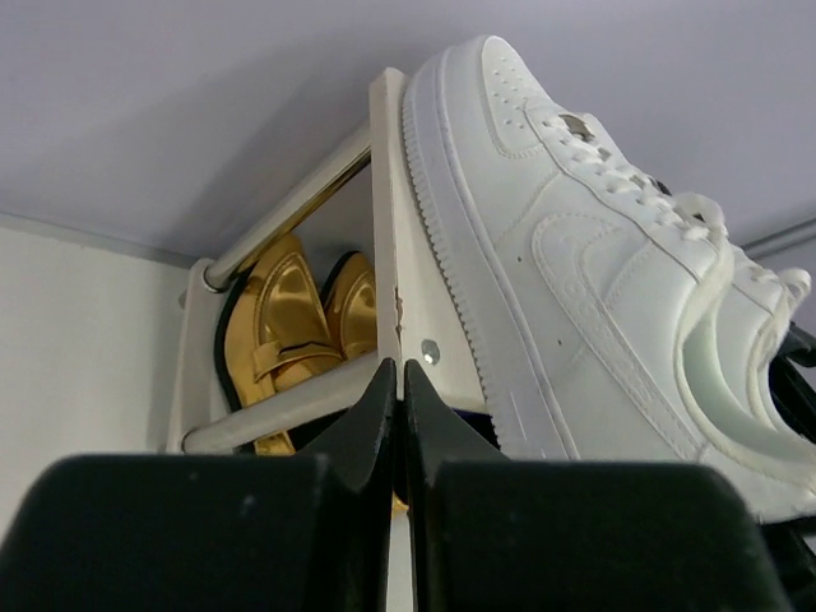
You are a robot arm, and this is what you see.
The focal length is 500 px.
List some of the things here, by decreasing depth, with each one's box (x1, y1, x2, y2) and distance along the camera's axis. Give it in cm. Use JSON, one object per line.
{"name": "gold sandal", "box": [224, 235, 342, 455], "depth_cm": 44.4}
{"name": "white shoe rack", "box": [167, 69, 484, 453], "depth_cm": 23.7}
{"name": "white sneaker", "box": [403, 37, 816, 520], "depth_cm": 21.4}

